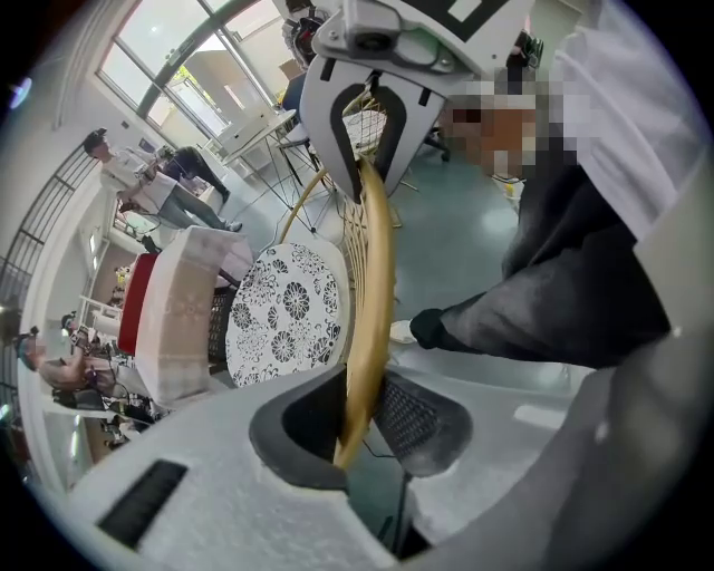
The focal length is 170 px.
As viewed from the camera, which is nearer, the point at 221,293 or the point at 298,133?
the point at 221,293

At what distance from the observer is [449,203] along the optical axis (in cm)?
91.5

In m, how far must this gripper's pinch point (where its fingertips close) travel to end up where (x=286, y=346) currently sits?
0.345

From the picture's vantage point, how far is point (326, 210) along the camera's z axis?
121.7cm

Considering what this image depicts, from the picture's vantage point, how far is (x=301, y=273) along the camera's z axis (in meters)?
0.407

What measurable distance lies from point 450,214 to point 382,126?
0.609 m

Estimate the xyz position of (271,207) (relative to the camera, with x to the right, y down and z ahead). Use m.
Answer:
(-0.852, -0.740, 1.504)

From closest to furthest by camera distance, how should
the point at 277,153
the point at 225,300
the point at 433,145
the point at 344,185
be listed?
the point at 344,185, the point at 225,300, the point at 433,145, the point at 277,153

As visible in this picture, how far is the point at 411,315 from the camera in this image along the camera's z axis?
78.0cm

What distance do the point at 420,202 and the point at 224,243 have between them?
1078 mm

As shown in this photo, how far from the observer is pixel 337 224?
44.51 inches

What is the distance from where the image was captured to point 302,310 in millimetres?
403

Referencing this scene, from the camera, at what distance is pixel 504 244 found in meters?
0.735

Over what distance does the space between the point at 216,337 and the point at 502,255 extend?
1536 mm

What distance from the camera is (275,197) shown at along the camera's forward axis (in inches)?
61.21

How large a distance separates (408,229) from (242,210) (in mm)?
1960

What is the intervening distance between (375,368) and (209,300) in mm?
723

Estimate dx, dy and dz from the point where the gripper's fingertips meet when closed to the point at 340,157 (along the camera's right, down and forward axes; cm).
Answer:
(-2.0, -14.8, 0.1)

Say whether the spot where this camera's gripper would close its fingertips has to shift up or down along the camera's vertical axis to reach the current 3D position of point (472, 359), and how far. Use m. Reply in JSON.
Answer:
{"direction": "down", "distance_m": 0.297}

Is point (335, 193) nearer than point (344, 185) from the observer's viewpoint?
No

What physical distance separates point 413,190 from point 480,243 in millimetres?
559

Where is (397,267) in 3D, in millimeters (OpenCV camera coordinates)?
(218, -78, 881)

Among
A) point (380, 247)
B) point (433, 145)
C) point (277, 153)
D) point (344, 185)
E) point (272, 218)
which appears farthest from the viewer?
point (277, 153)

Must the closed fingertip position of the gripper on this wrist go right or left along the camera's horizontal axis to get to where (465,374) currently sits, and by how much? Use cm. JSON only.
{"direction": "right", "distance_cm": 47.5}

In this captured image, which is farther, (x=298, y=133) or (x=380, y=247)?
(x=298, y=133)

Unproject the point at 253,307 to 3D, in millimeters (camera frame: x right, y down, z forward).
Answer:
(-307, 76, 454)

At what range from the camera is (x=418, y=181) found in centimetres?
103.8
